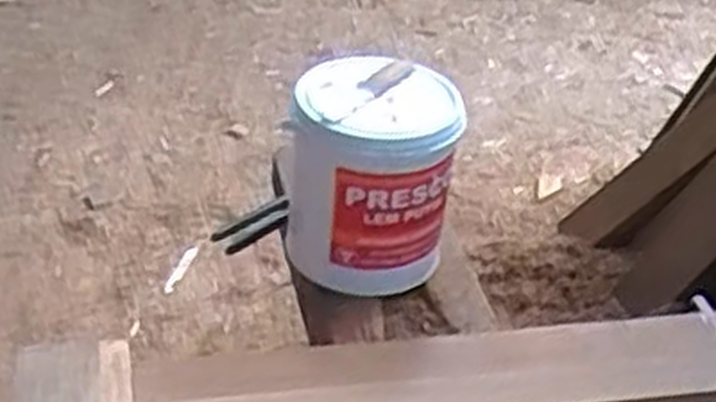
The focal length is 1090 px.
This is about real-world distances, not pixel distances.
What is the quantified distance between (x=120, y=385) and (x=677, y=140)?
152.1cm

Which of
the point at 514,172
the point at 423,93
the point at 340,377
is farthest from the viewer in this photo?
the point at 514,172

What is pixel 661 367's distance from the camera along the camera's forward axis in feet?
3.580

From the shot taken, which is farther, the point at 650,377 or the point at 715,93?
the point at 715,93

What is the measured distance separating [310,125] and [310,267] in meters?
0.159

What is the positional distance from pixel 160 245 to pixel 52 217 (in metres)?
0.280

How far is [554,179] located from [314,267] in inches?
68.47

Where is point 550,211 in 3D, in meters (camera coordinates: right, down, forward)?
(0.482, 0.026, 2.718)

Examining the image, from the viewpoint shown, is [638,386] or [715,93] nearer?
[638,386]

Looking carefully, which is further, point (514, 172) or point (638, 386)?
point (514, 172)

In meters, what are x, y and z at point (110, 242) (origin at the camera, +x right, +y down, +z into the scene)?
(-0.572, 0.095, 2.521)

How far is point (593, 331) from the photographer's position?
1137 millimetres

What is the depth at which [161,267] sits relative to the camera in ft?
8.043

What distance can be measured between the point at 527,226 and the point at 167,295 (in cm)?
88.5

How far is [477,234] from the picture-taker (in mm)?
2574

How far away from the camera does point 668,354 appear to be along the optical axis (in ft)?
3.635

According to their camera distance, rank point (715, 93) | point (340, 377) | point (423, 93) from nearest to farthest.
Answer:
point (340, 377)
point (423, 93)
point (715, 93)

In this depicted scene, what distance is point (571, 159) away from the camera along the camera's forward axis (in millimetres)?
2911

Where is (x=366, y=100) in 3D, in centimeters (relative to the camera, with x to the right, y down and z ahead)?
(0.9, -10.9, 118.3)

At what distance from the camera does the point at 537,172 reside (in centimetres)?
286.8

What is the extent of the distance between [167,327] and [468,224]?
2.503 feet

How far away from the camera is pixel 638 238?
7.314 feet

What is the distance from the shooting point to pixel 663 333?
1138mm
